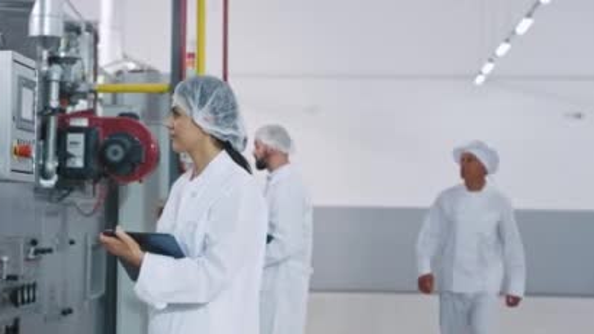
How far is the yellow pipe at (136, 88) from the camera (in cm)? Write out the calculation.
Edge pixels: (94, 88), (169, 88)
Real size ≈ 37.3 cm
Size in the image = 169 - 94 = 75 px
Focal length ≈ 1190 px
Distance from the camera = focal length · real size / size in the image = 1190 · 37.3 / 75 = 591.8 cm
